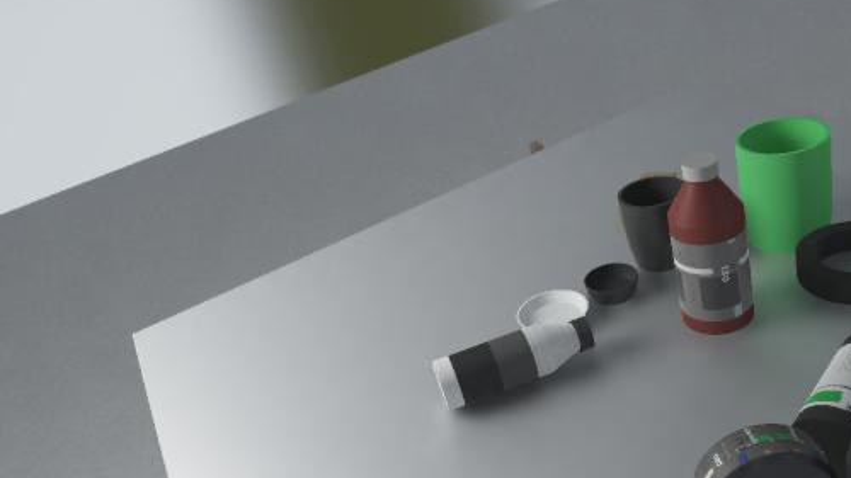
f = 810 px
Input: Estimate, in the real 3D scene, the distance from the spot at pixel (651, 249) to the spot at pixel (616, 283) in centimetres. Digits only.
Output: 4.9
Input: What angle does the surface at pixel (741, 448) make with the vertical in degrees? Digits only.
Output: 73
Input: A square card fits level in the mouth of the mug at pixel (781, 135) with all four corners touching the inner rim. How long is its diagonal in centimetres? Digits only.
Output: 8.1
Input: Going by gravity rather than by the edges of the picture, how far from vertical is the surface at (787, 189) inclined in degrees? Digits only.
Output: 1
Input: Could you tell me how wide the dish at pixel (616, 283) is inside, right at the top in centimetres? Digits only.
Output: 5.2
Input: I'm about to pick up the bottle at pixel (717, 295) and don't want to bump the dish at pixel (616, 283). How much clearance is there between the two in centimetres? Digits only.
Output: 5.3
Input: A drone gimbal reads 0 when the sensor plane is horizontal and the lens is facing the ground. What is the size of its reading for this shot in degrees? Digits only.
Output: 64
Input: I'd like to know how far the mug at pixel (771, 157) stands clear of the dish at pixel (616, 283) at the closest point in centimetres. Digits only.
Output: 12.7
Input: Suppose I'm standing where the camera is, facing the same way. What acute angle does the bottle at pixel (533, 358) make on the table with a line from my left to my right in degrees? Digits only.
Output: 12
